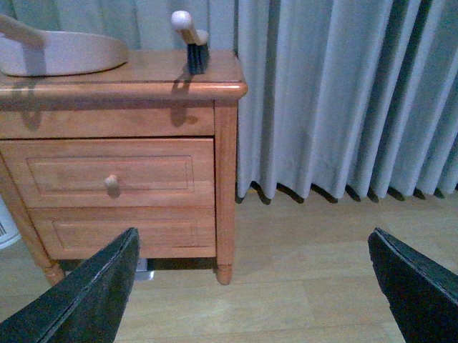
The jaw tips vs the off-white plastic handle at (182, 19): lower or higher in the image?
Lower

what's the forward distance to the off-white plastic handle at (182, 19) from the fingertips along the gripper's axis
Roughly 40.4 centimetres

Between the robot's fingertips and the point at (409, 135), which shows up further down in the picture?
The robot's fingertips

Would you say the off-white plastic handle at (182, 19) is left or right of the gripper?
Left

